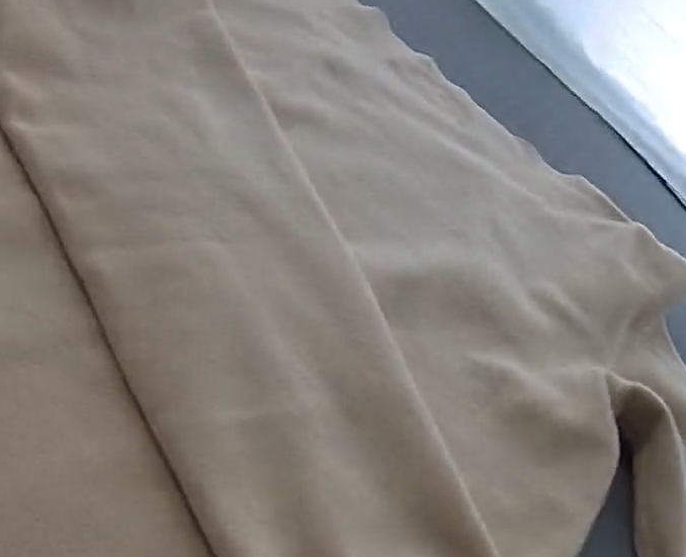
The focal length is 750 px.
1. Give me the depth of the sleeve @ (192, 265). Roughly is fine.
about 23 centimetres
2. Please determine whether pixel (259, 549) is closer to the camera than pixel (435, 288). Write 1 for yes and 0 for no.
1
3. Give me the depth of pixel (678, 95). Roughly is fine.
about 51 centimetres
